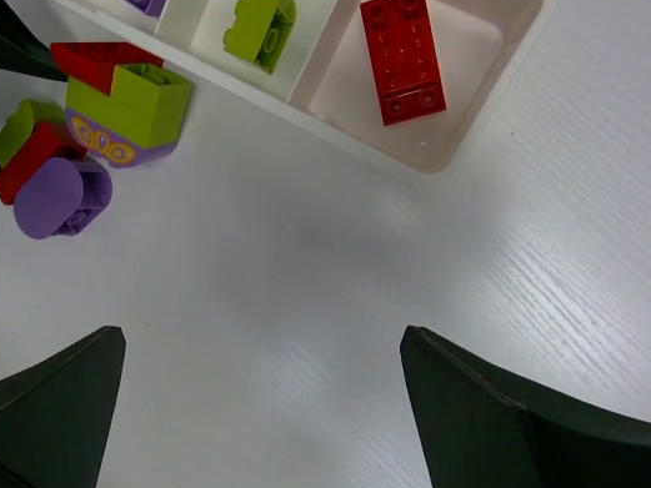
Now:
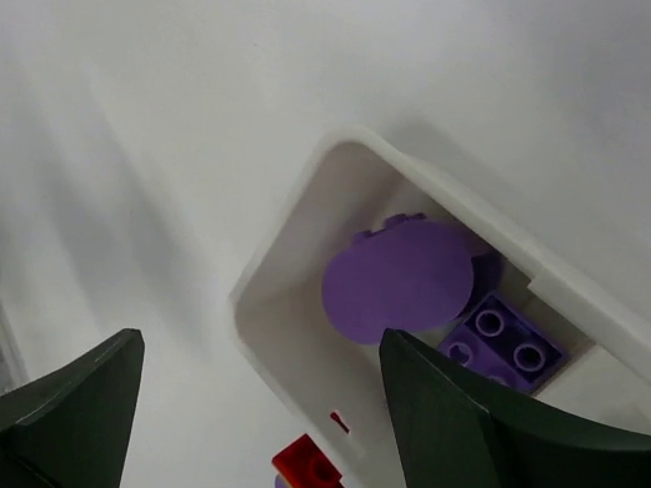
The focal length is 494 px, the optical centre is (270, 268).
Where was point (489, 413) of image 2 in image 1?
on the gripper
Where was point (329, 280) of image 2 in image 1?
out of view
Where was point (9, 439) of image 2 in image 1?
on the gripper
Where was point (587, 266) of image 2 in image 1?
out of view
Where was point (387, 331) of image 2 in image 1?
on the gripper
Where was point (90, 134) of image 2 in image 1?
out of view
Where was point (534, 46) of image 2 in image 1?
out of view
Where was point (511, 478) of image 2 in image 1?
on the gripper
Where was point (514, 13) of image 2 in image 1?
out of view
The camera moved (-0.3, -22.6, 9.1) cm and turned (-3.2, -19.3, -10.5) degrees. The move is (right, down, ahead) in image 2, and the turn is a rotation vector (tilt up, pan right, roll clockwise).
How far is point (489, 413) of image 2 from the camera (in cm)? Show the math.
In image 1: it moves with the camera, so can't triangulate
Depth: about 8.1 cm
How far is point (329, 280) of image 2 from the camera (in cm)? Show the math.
In image 1: out of view, so can't triangulate
Depth: about 20.0 cm
